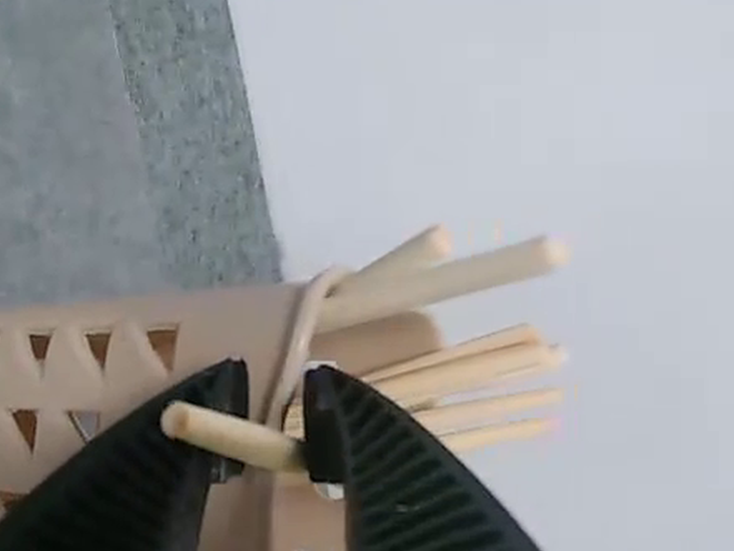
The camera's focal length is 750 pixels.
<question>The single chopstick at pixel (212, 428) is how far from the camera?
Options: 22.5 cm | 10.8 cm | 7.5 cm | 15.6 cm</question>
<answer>10.8 cm</answer>
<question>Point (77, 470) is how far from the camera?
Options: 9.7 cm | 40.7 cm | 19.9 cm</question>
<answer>9.7 cm</answer>
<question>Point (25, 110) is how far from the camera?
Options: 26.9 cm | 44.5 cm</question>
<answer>26.9 cm</answer>
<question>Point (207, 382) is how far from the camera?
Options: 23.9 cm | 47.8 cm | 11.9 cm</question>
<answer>11.9 cm</answer>
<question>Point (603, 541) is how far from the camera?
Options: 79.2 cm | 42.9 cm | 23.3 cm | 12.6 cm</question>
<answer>42.9 cm</answer>
